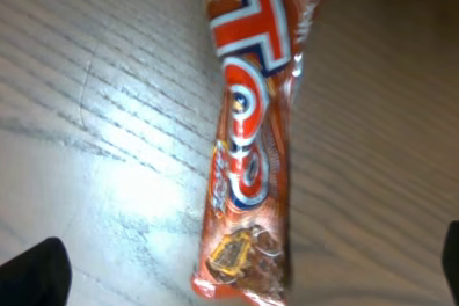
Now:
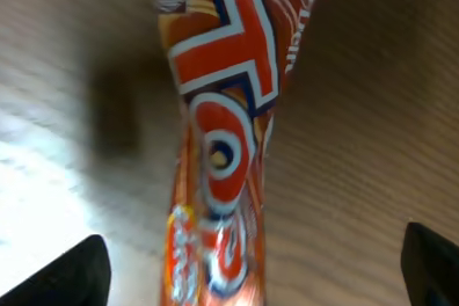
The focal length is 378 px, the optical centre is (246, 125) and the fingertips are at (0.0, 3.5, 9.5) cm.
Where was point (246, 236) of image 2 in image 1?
[269, 168]
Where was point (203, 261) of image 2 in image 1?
[228, 180]
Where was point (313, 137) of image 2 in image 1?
[336, 95]
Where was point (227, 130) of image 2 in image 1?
[244, 85]
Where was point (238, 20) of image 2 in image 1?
[256, 2]
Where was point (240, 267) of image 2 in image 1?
[259, 189]
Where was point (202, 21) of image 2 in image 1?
[229, 4]
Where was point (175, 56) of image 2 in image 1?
[213, 28]
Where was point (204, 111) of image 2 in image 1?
[229, 71]
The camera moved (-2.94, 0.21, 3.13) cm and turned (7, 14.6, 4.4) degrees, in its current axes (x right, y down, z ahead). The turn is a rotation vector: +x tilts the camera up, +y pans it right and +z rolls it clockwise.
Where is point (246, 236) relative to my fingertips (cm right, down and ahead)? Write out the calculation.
Same point in image 1: (269, 168)
Lens distortion: small
Without the rotation = (269, 168) rotated by (-7, -14.6, -4.4) degrees = (176, 219)
Disparity in x = 176 − 246 = -70 px
Pixels from centre = 176 − 246 = -70 px
Depth = (focal length × move right − pixels from centre × move ahead) ÷ disparity = (378 × (-2.94) − (-70) × 3.13) ÷ (-70) = (-1111.32 − (-219.1)) ÷ (-70) = -892.22 ÷ (-70) = 12.7 cm
Right of the camera = (x − centre x) × depth ÷ focal length = (246 − 246) × 12.7 ÷ 378 = 0.0 cm
Down from the camera = (y − centre y) × depth ÷ focal length = (236 − 125) × 12.7 ÷ 378 = 3.7 cm
From the fingertips = (right, down, depth) − fingertips = (0.0, 3.7, 12.7) − (0.0, 3.5, 9.5) = (0.0, 0.2, 3.2) cm
Between the fingers? no
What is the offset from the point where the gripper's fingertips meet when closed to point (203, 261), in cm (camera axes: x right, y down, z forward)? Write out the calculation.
Same point in image 1: (228, 180)
Lens distortion: small
Without the rotation = (228, 180) rotated by (-7, -14.6, -4.4) degrees = (133, 237)
Disparity in x = 133 − 203 = -70 px
Pixels from centre = 133 − 246 = -113 px
Depth = (focal length × move right − pixels from centre × move ahead) ÷ disparity = (378 × (-2.94) − (-113) × 3.13) ÷ (-70) = (-1111.32 − (-353.69)) ÷ (-70) = -757.63 ÷ (-70) = 10.8 cm
Right of the camera = (x − centre x) × depth ÷ focal length = (203 − 246) × 10.8 ÷ 378 = -1.2 cm
Down from the camera = (y − centre y) × depth ÷ focal length = (261 − 125) × 10.8 ÷ 378 = 3.9 cm
From the fingertips = (right, down, depth) − fingertips = (-1.2, 3.9, 10.8) − (0.0, 3.5, 9.5) = (-1.2, 0.4, 1.3) cm
Between the fingers? maybe
